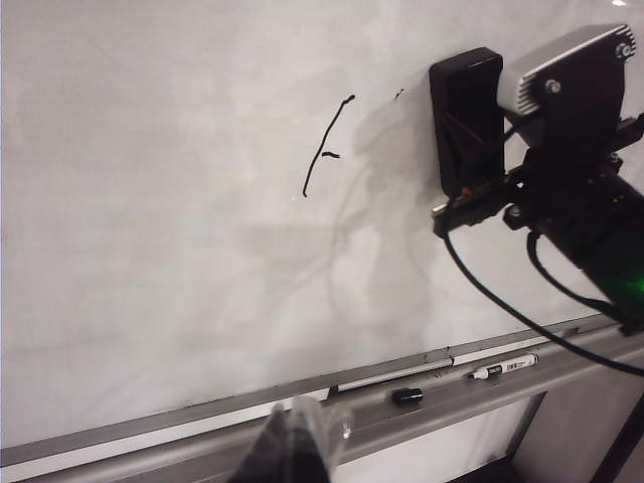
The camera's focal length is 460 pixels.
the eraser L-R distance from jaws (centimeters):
right by 11
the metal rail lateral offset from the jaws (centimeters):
left by 11
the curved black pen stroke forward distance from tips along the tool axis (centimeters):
27
